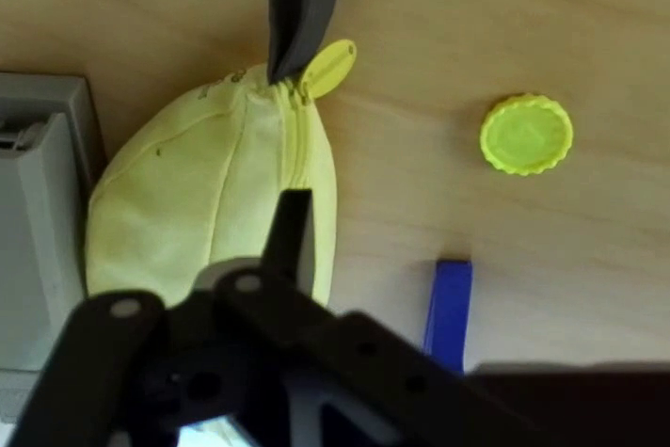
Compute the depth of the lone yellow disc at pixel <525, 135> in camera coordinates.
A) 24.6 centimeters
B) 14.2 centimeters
A

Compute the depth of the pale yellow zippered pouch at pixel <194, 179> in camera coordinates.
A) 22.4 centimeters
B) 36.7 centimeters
A

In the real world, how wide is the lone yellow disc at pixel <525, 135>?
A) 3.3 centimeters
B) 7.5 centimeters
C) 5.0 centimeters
A

